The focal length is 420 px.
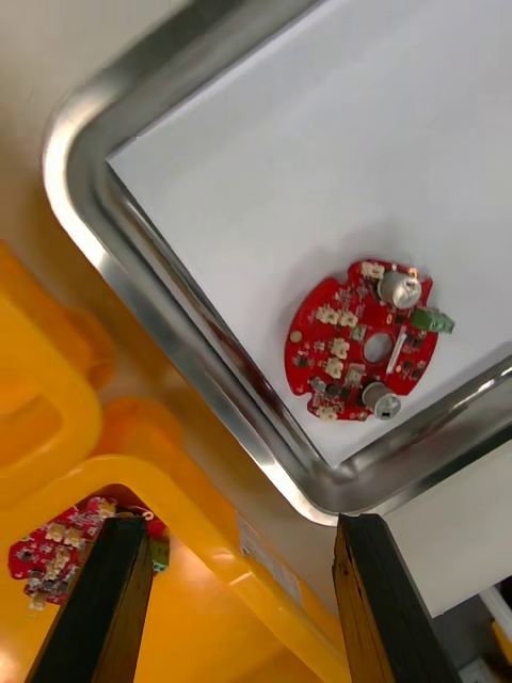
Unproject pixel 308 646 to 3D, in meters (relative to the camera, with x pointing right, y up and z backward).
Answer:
(0.033, -0.165, -0.217)

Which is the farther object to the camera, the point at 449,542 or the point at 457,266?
the point at 449,542

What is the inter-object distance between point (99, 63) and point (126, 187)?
0.052 meters

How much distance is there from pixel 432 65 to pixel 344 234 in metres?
0.085

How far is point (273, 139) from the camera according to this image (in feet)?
0.640

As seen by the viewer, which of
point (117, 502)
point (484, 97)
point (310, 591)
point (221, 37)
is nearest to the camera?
point (221, 37)

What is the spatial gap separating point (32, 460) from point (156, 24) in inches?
7.45

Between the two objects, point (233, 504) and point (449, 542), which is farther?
point (449, 542)

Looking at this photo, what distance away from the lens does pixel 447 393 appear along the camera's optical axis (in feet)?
0.821

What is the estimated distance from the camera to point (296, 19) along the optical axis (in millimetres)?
179

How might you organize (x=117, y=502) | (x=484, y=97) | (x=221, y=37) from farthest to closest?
1. (x=117, y=502)
2. (x=484, y=97)
3. (x=221, y=37)

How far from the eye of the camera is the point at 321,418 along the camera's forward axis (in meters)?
0.236

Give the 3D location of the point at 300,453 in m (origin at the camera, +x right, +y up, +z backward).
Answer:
(0.032, -0.072, -0.246)

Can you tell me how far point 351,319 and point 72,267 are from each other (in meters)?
0.143

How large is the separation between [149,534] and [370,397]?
157 millimetres

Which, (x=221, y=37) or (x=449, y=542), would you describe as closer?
(x=221, y=37)

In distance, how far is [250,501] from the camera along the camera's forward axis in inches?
10.36

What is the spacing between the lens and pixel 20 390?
0.224 m

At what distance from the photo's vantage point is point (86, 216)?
176 mm

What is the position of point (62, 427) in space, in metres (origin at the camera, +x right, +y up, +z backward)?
(-0.071, -0.037, -0.162)

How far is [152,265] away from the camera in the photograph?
0.201 m

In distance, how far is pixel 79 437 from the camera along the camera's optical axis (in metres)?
0.163

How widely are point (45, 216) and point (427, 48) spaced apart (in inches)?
7.62
